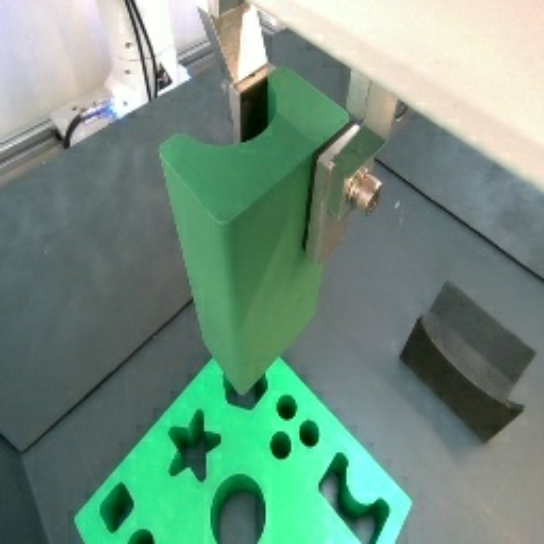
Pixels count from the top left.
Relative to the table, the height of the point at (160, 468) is fifty-one millimetres.
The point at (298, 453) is forty-nine millimetres above the table.
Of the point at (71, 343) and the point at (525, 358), the point at (525, 358) is higher.
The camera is three hundred ninety-nine millimetres above the table.
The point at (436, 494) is zero millimetres above the table.
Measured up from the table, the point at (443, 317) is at seventeen millimetres.
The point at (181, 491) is fifty-one millimetres above the table.
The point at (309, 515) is forty-nine millimetres above the table.
